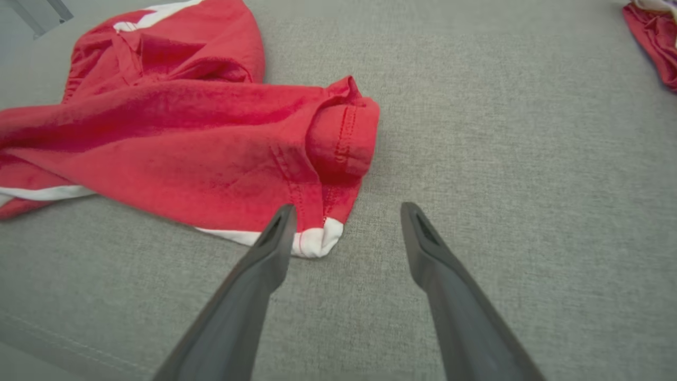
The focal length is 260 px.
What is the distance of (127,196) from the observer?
0.520 ft

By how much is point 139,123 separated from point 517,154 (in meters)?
0.24

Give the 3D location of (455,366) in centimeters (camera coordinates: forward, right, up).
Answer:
(6.2, 2.9, -4.3)

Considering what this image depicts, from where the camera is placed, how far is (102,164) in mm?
162

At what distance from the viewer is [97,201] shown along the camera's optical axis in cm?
17.7

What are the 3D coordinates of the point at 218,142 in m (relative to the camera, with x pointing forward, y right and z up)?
(0.143, -0.065, 0.026)

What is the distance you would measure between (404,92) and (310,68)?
0.266 ft

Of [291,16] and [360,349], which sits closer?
[360,349]

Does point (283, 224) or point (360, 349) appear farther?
point (360, 349)

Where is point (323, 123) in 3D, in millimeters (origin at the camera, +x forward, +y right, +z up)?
(129, -7, 33)

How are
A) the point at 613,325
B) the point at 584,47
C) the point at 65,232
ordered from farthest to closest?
1. the point at 584,47
2. the point at 65,232
3. the point at 613,325

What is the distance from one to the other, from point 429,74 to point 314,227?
146 millimetres

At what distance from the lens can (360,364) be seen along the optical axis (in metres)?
0.12

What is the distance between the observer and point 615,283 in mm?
117

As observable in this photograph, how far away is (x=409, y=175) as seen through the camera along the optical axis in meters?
0.15

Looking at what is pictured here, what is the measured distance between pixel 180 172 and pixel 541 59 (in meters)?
0.27

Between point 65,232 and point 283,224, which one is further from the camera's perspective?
point 65,232

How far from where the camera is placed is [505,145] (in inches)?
6.16

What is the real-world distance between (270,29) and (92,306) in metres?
0.27

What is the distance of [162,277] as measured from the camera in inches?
5.89

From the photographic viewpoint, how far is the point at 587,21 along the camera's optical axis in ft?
0.73

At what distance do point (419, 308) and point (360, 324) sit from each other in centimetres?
2.9

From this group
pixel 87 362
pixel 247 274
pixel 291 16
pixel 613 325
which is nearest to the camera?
pixel 247 274
